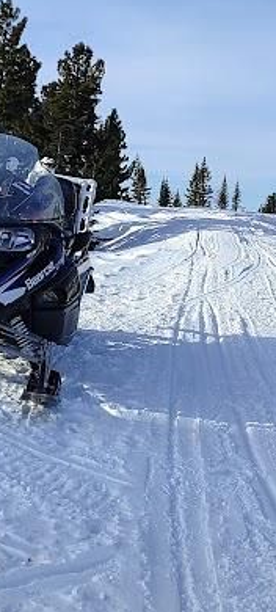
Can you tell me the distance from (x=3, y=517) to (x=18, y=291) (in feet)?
7.50

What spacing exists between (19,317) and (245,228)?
25.4m

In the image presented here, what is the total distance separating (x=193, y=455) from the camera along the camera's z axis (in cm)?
518

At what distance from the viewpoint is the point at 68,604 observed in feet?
11.0

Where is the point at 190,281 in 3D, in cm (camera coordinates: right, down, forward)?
(97, -46, 1337)

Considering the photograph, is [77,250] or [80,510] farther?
[77,250]

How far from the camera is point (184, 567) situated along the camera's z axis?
375 cm

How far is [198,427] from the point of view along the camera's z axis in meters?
5.77

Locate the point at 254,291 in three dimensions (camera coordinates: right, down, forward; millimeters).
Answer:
(2080, -280, 12865)

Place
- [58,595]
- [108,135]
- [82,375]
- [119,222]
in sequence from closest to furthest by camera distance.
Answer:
[58,595], [82,375], [119,222], [108,135]

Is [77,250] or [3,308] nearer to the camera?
[3,308]

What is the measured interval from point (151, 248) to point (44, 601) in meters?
16.7

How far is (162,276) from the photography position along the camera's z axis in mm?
13893

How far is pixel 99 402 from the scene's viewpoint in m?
6.13

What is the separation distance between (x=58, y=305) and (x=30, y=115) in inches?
1091

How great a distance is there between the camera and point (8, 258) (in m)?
6.04

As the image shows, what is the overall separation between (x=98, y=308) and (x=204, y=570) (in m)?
6.70

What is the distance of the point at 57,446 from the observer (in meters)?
5.09

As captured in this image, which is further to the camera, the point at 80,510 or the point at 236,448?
the point at 236,448

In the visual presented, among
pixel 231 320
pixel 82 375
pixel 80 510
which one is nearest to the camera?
pixel 80 510

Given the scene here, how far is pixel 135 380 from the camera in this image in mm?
6853

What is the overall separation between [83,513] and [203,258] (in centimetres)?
1347

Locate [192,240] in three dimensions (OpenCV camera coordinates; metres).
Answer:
(1.64, -1.99, 21.85)
